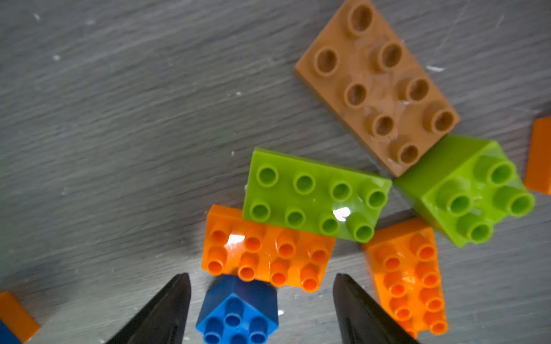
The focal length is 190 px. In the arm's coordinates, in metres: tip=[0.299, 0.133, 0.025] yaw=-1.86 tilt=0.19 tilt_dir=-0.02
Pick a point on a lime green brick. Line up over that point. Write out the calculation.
Lime green brick: pixel (310, 196)
Spot straight below the gripper: (270, 282)
Gap right in the image ≈ 0.018 m
Gap up in the image ≈ 0.043 m
Image right, in the arm's axes = (cos(yaw), sin(yaw)) = (cos(-1.86), sin(-1.86)) = (-0.285, -0.958)
Image up, in the arm's axes = (-sin(yaw), cos(yaw)) = (0.958, -0.285)
Move = gap right × image right + gap up × image up = 0.018 × (-0.285, -0.958) + 0.043 × (0.958, -0.285) = (0.036, -0.029) m
Goal = tip + move = (0.299, 0.133) + (0.036, -0.029) = (0.335, 0.104) m
Length of the move = √(0.036² + (-0.029)²) = 0.046 m
Lined up already (within 0.02 m)? 0.046 ≥ 0.02, so no
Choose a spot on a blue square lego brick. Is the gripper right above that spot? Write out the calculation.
Blue square lego brick: pixel (238, 316)
Spot straight below the gripper: (270, 282)
Gap right in the image ≈ -0.014 m
Gap up in the image ≈ -0.012 m
Image right, in the arm's axes = (cos(yaw), sin(yaw)) = (cos(-1.86), sin(-1.86)) = (-0.285, -0.958)
Image up, in the arm's axes = (-sin(yaw), cos(yaw)) = (0.958, -0.285)
Move = gap right × image right + gap up × image up = -0.014 × (-0.285, -0.958) + (-0.012) × (0.958, -0.285) = (-0.008, 0.017) m
Goal = tip + move = (0.299, 0.133) + (-0.008, 0.017) = (0.291, 0.150) m
Length of the move = √((-0.008)² + 0.017²) = 0.019 m
Lined up (within 0.02 m)? 0.019 < 0.02, so yes
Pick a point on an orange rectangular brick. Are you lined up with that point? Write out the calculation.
Orange rectangular brick: pixel (358, 67)
Spot straight below the gripper: (270, 282)
Gap right in the image ≈ 0.031 m
Gap up in the image ≈ 0.091 m
Image right, in the arm's axes = (cos(yaw), sin(yaw)) = (cos(-1.86), sin(-1.86)) = (-0.285, -0.958)
Image up, in the arm's axes = (-sin(yaw), cos(yaw)) = (0.958, -0.285)
Move = gap right × image right + gap up × image up = 0.031 × (-0.285, -0.958) + 0.091 × (0.958, -0.285) = (0.078, -0.056) m
Goal = tip + move = (0.299, 0.133) + (0.078, -0.056) = (0.377, 0.077) m
Length of the move = √(0.078² + (-0.056)²) = 0.096 m
Lined up (within 0.02 m)? 0.096 ≥ 0.02, so no
